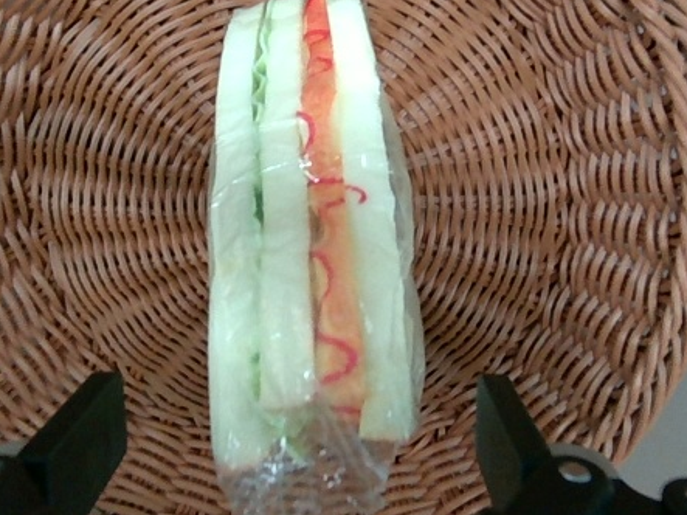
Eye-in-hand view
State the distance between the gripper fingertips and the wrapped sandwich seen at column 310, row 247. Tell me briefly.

Measured from the fingertips, the wrapped sandwich seen at column 310, row 247 is 0.042m away.

